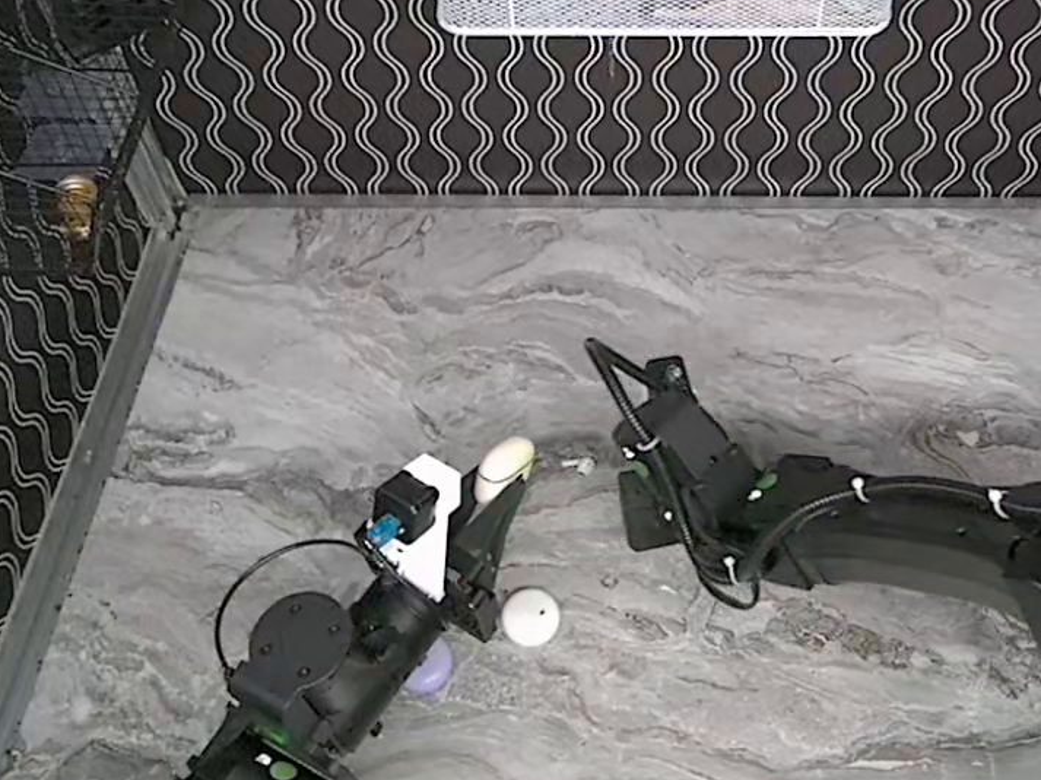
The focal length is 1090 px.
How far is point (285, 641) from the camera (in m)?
0.61
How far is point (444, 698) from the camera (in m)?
0.88
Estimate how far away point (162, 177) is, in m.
1.22
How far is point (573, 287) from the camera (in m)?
1.15
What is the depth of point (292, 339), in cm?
112.2
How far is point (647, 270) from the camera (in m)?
1.17
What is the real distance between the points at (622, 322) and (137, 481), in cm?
48.7
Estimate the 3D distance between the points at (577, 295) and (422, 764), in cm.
48.5
